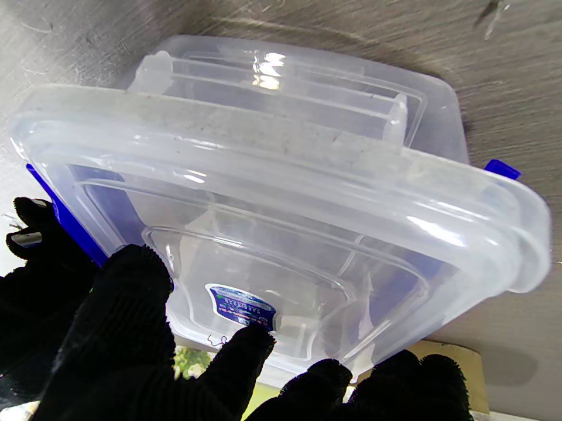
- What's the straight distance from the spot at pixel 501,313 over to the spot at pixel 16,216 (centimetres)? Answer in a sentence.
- It comes to 49.3 cm.
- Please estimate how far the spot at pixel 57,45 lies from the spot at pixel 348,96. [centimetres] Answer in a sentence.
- The distance is about 13.8 cm.
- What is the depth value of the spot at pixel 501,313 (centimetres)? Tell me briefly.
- About 23.0 cm.
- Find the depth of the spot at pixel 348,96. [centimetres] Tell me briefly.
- 11.6 cm or so.
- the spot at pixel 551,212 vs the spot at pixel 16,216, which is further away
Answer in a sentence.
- I'd go with the spot at pixel 16,216.
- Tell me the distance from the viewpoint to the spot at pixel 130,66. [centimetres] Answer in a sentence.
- The camera is 14.5 cm from the spot at pixel 130,66.
